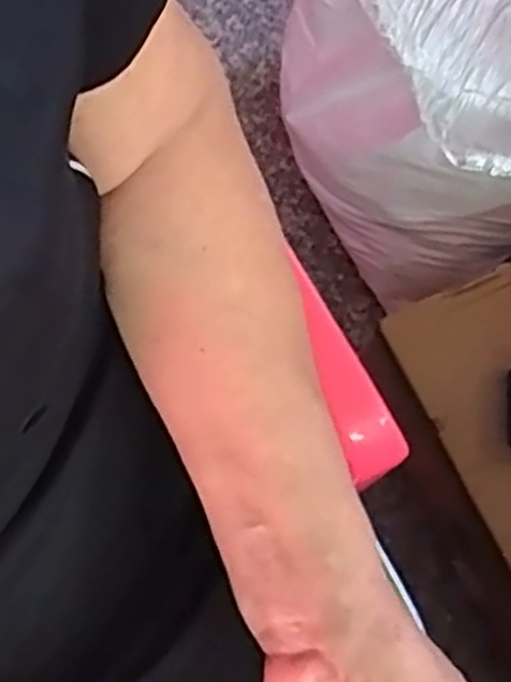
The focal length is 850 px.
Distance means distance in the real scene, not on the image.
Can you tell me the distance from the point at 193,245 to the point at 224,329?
0.035 meters

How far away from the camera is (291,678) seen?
11.83 inches

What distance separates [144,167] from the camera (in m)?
0.331

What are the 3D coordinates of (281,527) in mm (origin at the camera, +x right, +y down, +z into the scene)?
(9, 67, 306)

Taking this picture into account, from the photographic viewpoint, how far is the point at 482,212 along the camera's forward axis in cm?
80.5

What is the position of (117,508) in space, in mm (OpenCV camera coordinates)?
(-57, 69, 351)

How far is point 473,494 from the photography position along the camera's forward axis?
702 millimetres

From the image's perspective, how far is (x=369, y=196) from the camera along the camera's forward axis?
0.827 meters

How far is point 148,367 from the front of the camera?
34.7 cm

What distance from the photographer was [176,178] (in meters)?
0.332

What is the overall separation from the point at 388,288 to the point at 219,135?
0.565 m

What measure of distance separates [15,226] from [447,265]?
0.698 metres

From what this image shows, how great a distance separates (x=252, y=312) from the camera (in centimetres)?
32.8

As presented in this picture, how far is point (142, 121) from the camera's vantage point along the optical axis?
31.2cm

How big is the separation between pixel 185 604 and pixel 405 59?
0.452 m

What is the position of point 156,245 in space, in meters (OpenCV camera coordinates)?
(-0.038, -0.036, 0.323)
